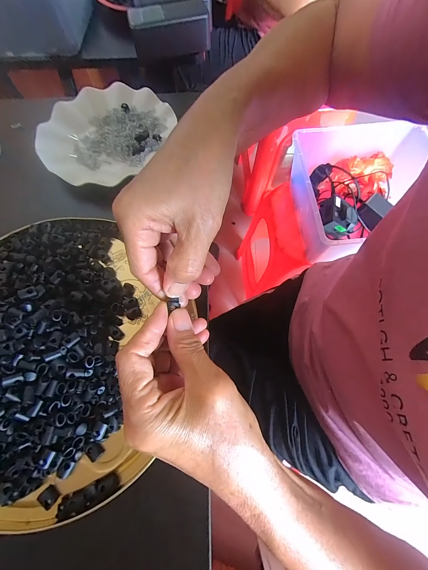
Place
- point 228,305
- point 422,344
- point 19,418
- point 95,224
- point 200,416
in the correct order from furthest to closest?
point 228,305
point 95,224
point 19,418
point 422,344
point 200,416

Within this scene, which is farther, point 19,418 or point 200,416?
point 19,418

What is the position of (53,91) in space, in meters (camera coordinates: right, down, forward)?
(-0.366, -0.442, 0.561)

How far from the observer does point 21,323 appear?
0.224m

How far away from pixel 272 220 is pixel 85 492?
60.8 cm

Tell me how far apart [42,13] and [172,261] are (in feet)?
1.820

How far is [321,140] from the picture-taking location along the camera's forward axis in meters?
0.574

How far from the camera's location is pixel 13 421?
21.2 cm

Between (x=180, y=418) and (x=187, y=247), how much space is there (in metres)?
0.103

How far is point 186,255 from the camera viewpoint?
0.160 metres

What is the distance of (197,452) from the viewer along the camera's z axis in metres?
0.138

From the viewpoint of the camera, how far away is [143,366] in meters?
0.152

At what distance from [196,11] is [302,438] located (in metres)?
0.667

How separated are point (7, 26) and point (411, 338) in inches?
28.39

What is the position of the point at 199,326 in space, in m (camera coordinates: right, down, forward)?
(-0.012, 0.034, 0.201)

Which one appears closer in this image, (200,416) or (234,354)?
(200,416)

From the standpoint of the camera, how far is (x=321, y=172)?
63.2 centimetres

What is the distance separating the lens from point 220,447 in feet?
0.459

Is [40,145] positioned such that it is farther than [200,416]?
Yes

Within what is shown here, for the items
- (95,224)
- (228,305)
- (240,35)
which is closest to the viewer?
(95,224)

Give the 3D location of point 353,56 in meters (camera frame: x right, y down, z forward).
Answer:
(0.123, -0.202, 0.217)

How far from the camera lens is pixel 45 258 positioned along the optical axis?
0.919ft

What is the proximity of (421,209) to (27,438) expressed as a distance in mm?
368
